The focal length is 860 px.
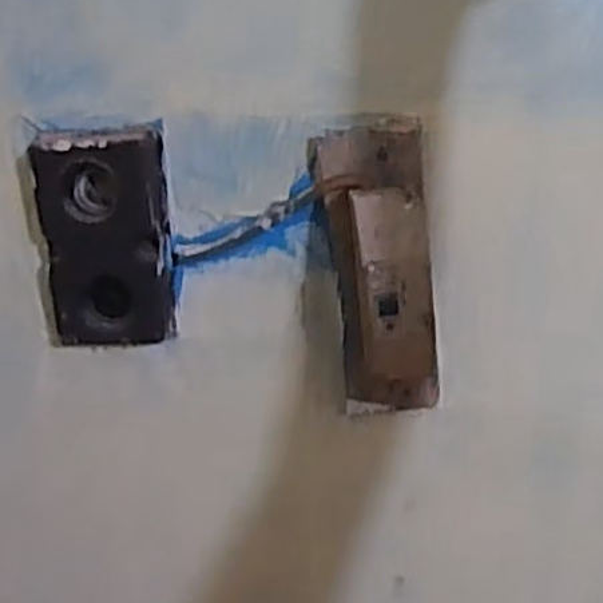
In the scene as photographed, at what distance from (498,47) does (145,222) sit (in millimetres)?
248

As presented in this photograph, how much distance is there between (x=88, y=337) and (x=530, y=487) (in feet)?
1.07

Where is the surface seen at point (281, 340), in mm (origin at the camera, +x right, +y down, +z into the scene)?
(-14, 26, 588)

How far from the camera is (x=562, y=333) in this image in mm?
577

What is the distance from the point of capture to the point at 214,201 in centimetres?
56.9

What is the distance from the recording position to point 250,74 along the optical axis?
0.55 m

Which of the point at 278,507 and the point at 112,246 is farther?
the point at 278,507

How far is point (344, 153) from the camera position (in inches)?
21.37

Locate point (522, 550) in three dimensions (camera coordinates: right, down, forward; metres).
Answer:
(0.161, 0.181, 0.624)

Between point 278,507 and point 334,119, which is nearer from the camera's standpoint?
point 334,119

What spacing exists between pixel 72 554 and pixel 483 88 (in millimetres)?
436

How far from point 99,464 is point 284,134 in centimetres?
26.9

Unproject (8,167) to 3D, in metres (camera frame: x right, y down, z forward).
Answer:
(-0.192, -0.088, 0.567)

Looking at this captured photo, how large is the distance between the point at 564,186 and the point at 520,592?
0.30 m

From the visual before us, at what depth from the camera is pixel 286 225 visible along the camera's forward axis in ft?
1.88

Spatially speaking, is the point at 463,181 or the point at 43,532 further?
the point at 43,532

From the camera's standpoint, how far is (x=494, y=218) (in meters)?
0.57

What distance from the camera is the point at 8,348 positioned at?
0.60 m

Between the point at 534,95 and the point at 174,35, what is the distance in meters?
0.23

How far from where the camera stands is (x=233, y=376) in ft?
1.95

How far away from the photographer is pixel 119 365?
1.974ft
